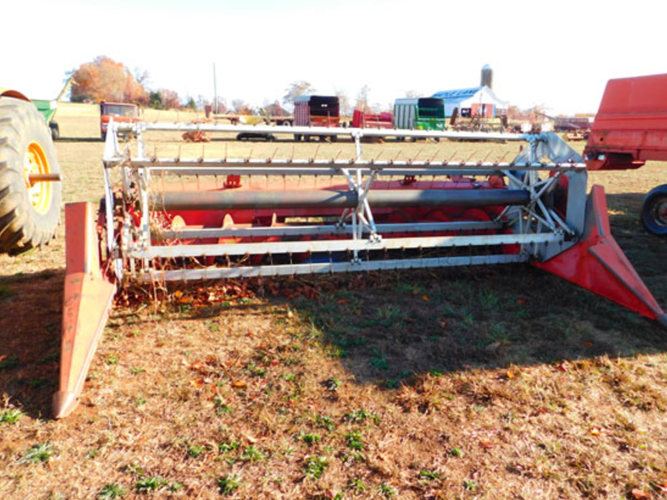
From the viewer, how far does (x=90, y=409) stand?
267 cm

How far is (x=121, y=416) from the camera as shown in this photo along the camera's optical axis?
2632mm

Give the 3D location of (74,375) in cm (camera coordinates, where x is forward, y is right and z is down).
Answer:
(256, -133, 64)

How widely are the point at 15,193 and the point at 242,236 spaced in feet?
6.59

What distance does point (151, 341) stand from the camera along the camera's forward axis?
3464 mm

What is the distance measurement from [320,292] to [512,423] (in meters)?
2.10

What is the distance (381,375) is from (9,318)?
9.14 feet

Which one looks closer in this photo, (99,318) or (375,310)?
(99,318)

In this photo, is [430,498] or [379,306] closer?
[430,498]

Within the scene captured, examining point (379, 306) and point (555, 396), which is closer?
point (555, 396)

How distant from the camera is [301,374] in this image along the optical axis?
3.08 meters

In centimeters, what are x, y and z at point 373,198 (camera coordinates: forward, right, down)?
(443, 36, -46)

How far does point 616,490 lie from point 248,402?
6.11 ft

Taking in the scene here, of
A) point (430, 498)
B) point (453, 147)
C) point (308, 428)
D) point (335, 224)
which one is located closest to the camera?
point (430, 498)

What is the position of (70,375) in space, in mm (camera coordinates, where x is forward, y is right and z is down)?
(2550, -1349, 646)

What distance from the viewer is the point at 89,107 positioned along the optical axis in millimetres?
63312

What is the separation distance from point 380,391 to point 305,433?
22.8 inches

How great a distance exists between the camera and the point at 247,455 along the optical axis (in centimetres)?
236

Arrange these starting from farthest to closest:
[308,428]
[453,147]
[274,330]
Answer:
[453,147], [274,330], [308,428]

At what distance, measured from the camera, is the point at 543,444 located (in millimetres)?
2460

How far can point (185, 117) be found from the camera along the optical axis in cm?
4470

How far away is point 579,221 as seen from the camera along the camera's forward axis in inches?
167

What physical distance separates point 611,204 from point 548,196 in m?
5.52
